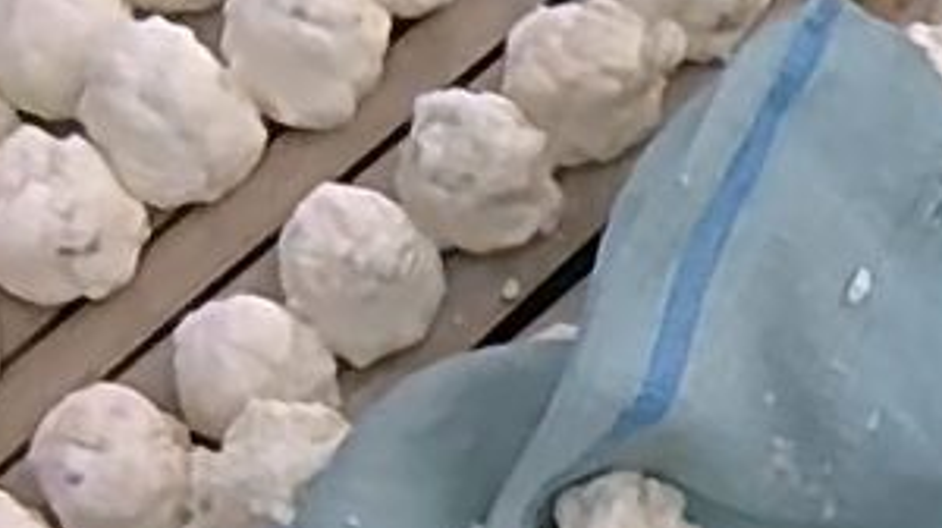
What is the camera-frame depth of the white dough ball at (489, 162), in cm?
79.5
